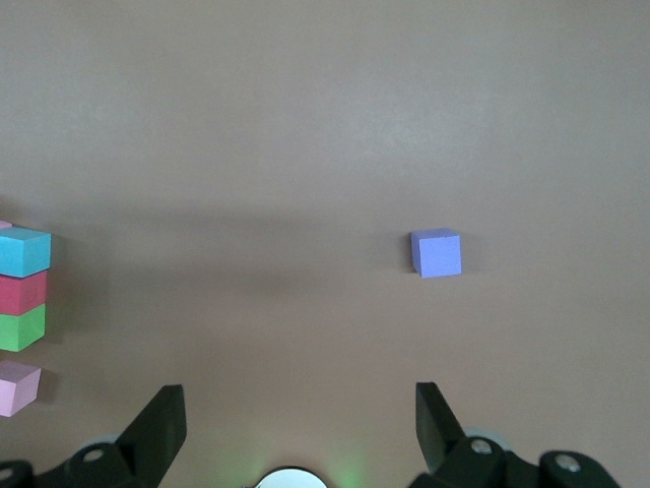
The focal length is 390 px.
Input: Determine the lateral and vertical displacement of the end effector required to align it with the blue cube @ <434, 246> in the tool frame.
Output: right: 6.7 in; up: 0.4 in
